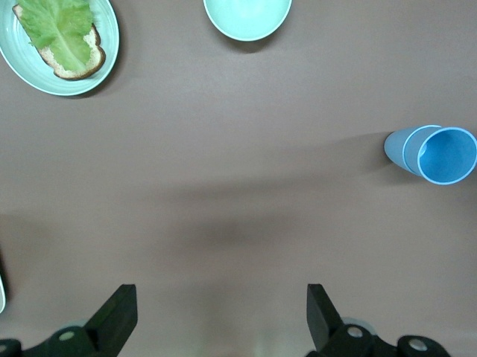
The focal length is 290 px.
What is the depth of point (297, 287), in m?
0.589
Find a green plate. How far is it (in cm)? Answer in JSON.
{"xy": [110, 33], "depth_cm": 47.4}
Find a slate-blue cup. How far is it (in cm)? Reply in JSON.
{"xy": [399, 147], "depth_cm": 46.8}
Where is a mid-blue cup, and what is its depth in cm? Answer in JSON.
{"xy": [446, 155], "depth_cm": 45.1}
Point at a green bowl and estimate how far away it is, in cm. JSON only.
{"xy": [247, 16], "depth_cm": 46.6}
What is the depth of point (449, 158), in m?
0.443
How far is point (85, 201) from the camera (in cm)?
54.4
